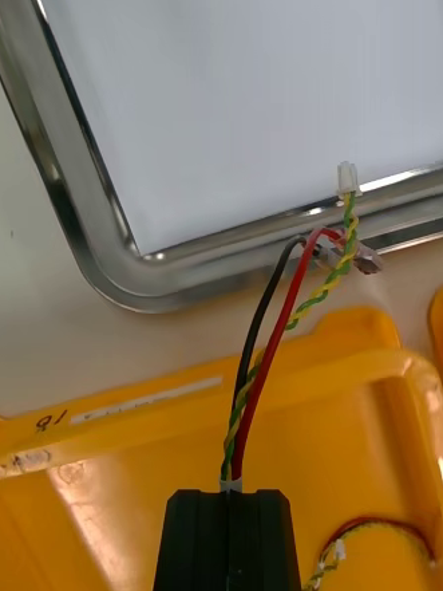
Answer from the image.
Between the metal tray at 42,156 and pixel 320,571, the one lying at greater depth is pixel 320,571.
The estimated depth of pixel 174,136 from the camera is 0.273 meters.
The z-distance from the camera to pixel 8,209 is 0.296 meters.
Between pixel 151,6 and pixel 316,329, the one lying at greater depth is pixel 316,329.
